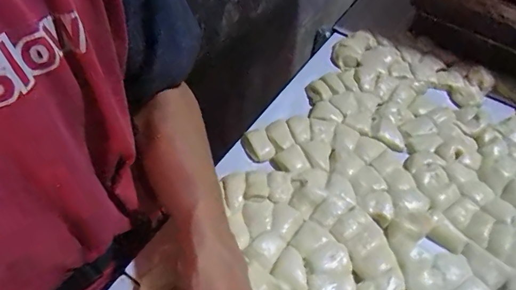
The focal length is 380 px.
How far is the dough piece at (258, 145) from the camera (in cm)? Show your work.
Edges: (248, 130), (265, 161)
Actual size ≈ 4.5 cm
Size in pixels = √((265 - 248)² + (161 - 130)²) = 35 px
Distance = focal length × actual size / size in pixels = 380 × 4.5 / 35 = 48.9 cm
